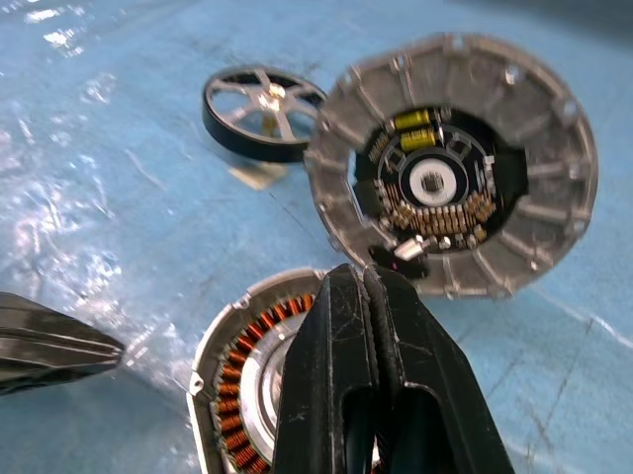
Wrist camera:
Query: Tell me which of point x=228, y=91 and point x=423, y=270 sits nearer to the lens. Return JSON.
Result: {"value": "point x=423, y=270"}
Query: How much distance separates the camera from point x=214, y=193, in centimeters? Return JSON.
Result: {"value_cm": 23.8}
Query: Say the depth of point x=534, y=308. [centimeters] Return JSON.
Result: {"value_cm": 18.7}
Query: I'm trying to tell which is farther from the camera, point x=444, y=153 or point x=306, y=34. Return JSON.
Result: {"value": "point x=306, y=34"}
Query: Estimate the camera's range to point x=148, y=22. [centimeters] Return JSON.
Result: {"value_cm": 37.3}
